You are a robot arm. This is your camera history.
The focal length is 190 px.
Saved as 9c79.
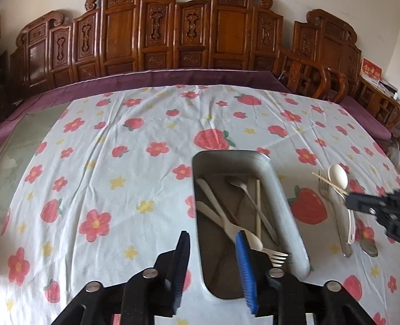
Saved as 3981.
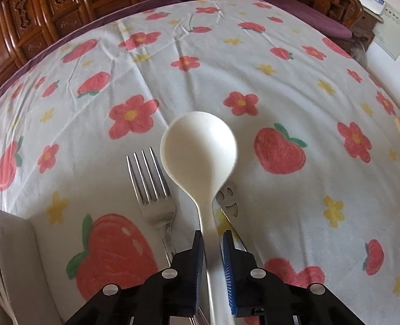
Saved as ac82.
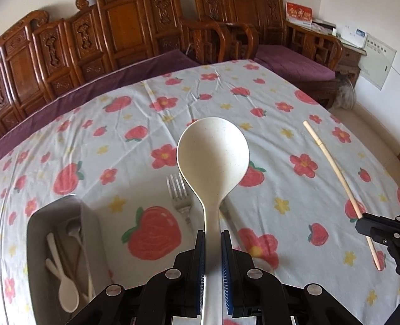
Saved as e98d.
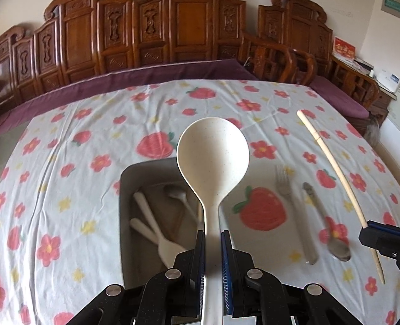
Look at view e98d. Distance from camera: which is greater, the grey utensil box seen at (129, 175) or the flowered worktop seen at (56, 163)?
The flowered worktop.

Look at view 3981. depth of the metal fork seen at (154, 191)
About 146 millimeters.

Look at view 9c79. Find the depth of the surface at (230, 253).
About 233 millimeters.

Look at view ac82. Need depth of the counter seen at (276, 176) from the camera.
About 296 millimeters.

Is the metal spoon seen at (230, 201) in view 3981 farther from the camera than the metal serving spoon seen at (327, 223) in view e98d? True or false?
False.

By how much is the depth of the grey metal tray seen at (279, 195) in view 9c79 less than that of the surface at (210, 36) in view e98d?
794 millimeters.

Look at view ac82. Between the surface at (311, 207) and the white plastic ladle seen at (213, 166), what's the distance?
About 200 millimeters.

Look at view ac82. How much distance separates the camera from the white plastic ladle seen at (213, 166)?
About 150 millimeters.

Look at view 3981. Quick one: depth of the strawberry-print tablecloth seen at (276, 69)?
About 217 millimeters.

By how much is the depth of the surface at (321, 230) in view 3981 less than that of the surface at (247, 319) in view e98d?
42 millimeters.

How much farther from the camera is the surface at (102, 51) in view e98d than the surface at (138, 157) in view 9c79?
586 millimeters.

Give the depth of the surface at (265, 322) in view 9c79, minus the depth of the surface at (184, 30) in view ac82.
-804 millimeters.

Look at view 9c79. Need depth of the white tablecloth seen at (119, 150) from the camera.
About 373 millimeters.

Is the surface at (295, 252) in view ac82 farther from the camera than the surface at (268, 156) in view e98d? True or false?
False.

